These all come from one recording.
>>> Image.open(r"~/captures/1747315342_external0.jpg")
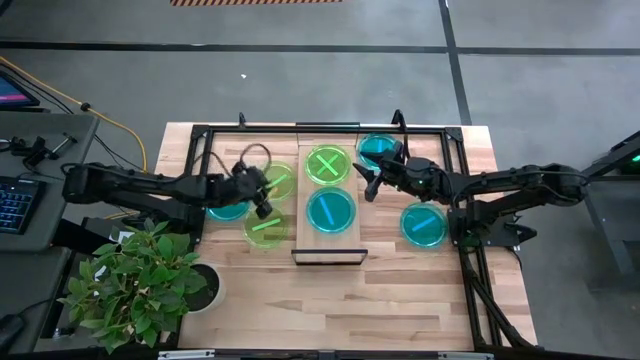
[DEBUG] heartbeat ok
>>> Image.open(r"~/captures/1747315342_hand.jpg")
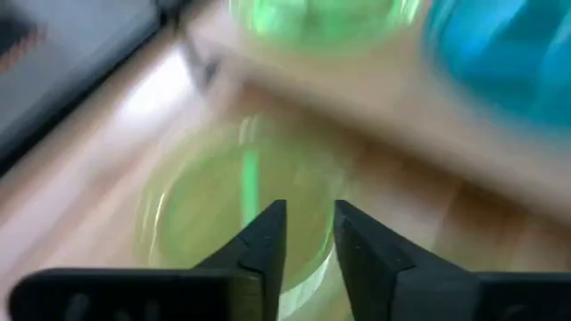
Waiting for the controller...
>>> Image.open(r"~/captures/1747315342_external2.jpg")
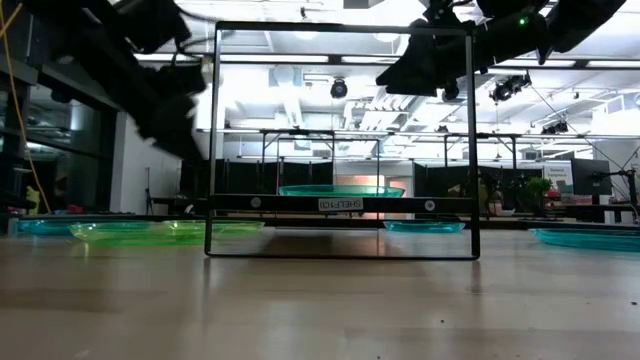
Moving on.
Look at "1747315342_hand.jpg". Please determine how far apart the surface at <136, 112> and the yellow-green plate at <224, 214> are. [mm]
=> 140 mm
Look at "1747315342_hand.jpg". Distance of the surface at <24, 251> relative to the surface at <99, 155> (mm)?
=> 89 mm
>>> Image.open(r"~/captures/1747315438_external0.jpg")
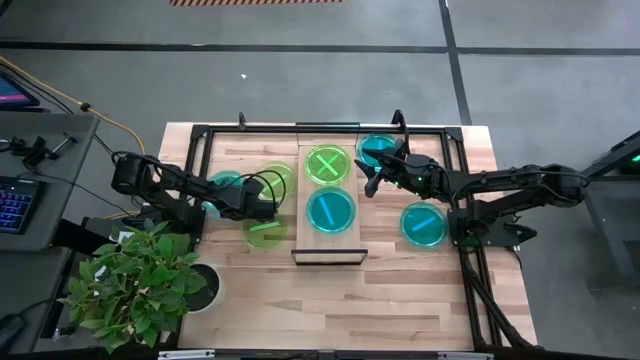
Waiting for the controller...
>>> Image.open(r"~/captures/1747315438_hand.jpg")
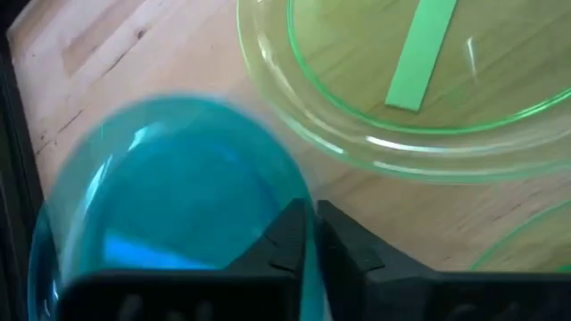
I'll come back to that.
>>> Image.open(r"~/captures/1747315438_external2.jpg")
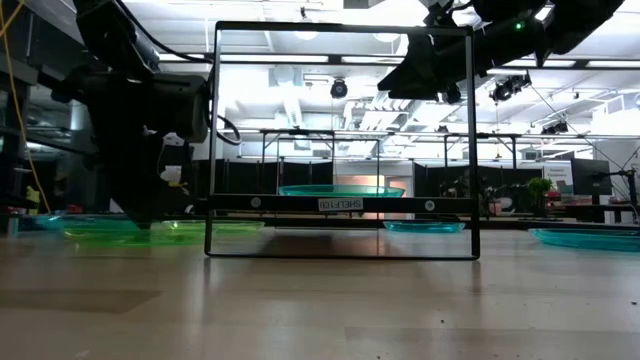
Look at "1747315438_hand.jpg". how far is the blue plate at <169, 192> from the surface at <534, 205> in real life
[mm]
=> 140 mm
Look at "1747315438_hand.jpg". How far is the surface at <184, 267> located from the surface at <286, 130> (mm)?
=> 75 mm
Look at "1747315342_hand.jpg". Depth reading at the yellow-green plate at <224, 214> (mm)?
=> 215 mm
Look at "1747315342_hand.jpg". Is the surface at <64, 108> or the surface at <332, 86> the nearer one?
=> The surface at <332, 86>
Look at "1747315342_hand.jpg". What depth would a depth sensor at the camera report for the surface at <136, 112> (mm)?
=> 271 mm
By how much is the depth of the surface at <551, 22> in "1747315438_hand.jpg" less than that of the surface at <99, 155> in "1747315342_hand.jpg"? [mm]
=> 160 mm
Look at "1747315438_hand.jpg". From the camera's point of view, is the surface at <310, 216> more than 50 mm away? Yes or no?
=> Yes
